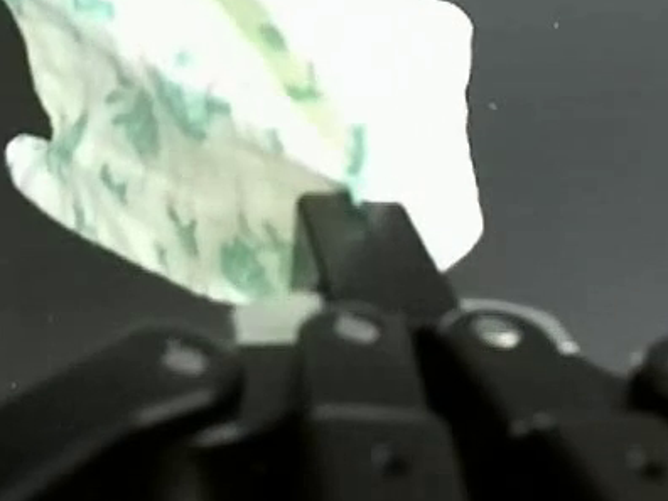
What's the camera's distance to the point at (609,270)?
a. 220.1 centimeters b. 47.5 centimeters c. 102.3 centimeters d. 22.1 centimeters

b. 47.5 centimeters

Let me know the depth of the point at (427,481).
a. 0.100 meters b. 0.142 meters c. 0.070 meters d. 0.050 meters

a. 0.100 meters

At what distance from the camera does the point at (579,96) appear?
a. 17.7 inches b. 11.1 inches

a. 17.7 inches

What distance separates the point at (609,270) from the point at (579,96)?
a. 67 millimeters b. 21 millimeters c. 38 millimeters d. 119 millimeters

a. 67 millimeters

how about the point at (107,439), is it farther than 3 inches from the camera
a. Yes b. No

a. Yes

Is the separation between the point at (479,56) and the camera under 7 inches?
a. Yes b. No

b. No

